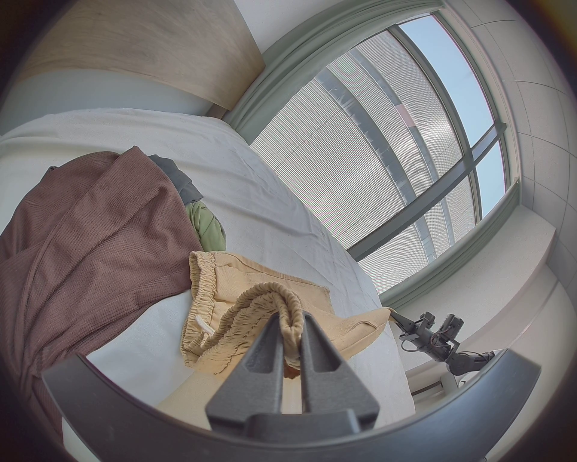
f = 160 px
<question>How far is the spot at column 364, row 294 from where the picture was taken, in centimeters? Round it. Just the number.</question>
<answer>95</answer>
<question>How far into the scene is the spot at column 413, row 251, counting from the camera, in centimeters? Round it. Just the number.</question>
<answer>138</answer>
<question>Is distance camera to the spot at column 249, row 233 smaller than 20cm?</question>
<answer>nope</answer>
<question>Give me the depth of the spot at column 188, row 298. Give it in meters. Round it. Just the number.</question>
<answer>0.17</answer>
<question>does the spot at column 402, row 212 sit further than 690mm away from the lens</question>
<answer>yep</answer>
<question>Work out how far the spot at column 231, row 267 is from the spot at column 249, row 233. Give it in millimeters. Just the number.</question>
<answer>177</answer>
